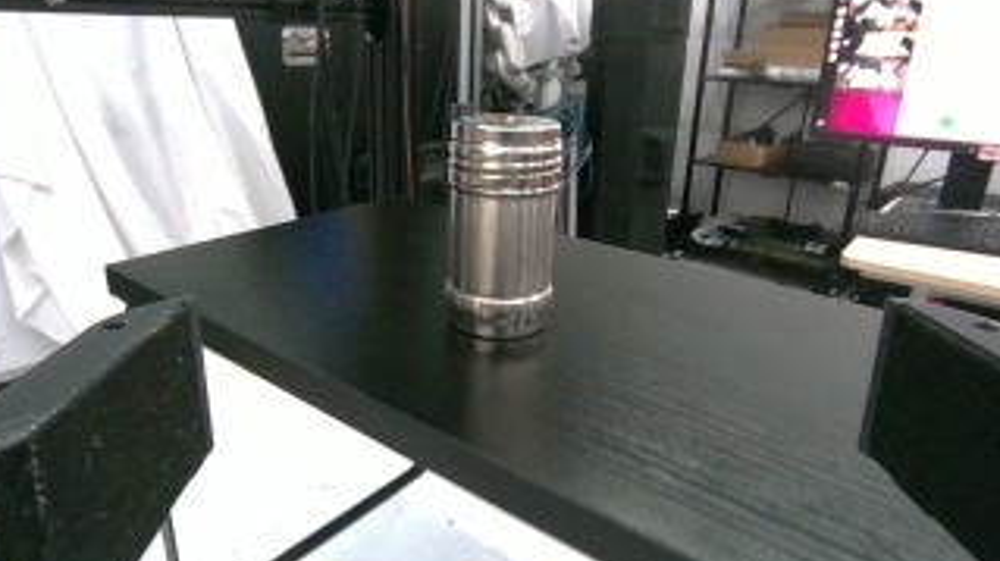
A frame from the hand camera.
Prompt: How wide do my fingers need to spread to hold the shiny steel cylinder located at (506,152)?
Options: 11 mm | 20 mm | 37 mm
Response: 37 mm

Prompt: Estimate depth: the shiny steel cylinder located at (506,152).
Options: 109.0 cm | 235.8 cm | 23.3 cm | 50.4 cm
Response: 23.3 cm

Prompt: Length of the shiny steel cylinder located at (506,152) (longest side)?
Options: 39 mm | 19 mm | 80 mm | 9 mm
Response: 80 mm

